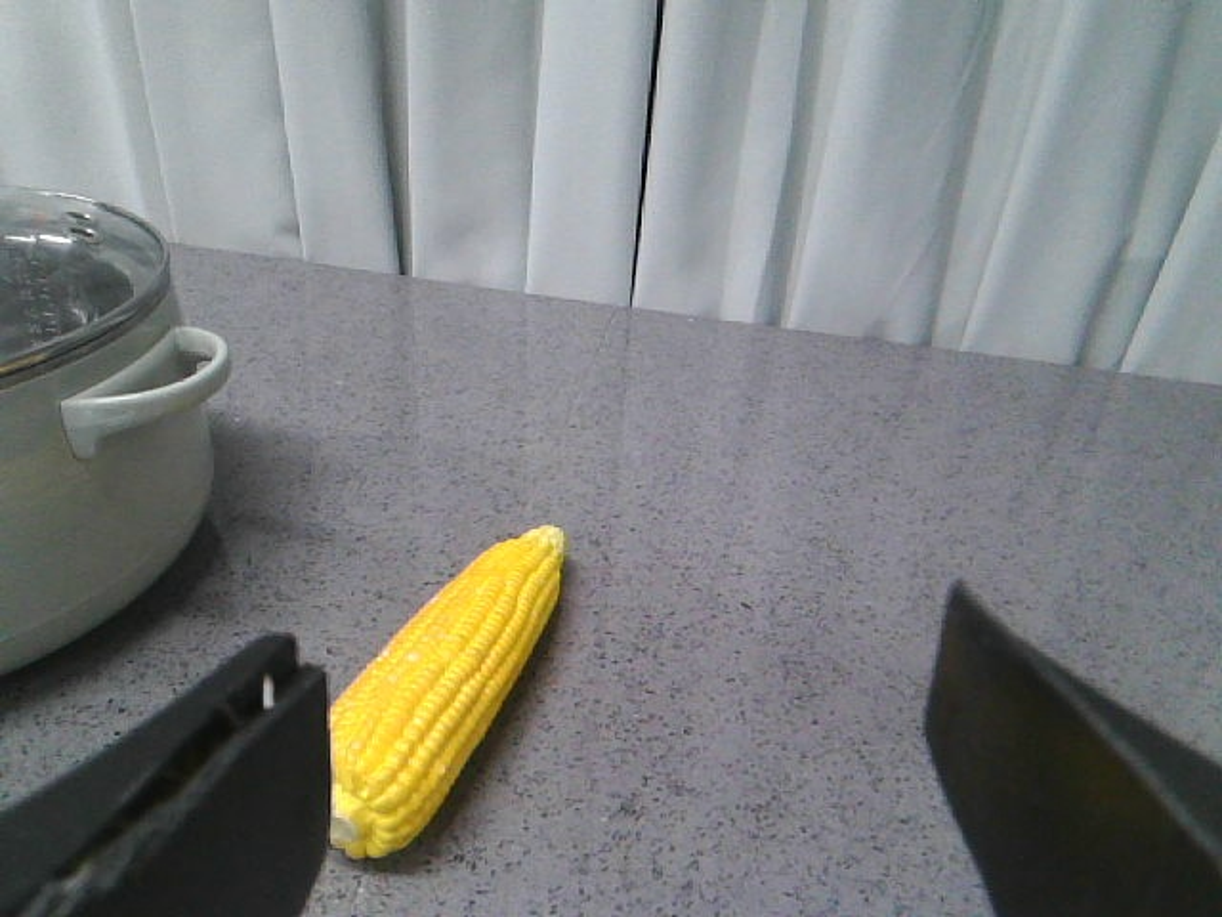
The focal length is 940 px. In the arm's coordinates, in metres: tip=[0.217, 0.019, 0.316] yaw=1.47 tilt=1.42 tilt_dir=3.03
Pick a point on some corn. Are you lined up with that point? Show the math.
Corn: at (422, 705)
Spot straight below the gripper: below the image
Gap right in the image ≈ -0.061 m
Gap up in the image ≈ 0.157 m
Image right, in the arm's axes = (cos(yaw), sin(yaw)) = (cos(1.47), sin(1.47)) = (0.101, 0.995)
Image up, in the arm's axes = (-sin(yaw), cos(yaw)) = (-0.995, 0.101)
Move = gap right * image right + gap up * image up = -0.061 * (0.101, 0.995) + 0.157 * (-0.995, 0.101) = (-0.162, -0.045) m
Goal = tip + move = (0.217, 0.019) + (-0.162, -0.045) = (0.055, -0.026) m
Distance to move = sqrt((-0.162)^2 + (-0.045)^2) = 0.168 m
Lined up (within 0.02 m)? 0.168 >= 0.02, so no
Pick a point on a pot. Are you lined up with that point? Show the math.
Pot: at (107, 381)
Spot straight below the gripper: below the image
Gap right in the image ≈ -0.188 m
Gap up in the image ≈ 0.235 m
Image right, in the arm's axes = (cos(yaw), sin(yaw)) = (cos(1.47), sin(1.47)) = (0.101, 0.995)
Image up, in the arm's axes = (-sin(yaw), cos(yaw)) = (-0.995, 0.101)
Move = gap right * image right + gap up * image up = -0.188 * (0.101, 0.995) + 0.235 * (-0.995, 0.101) = (-0.253, -0.163) m
Goal = tip + move = (0.217, 0.019) + (-0.253, -0.163) = (-0.036, -0.144) m
Distance to move = sqrt((-0.253)^2 + (-0.163)^2) = 0.301 m
Lined up (within 0.02 m)? 0.301 >= 0.02, so no
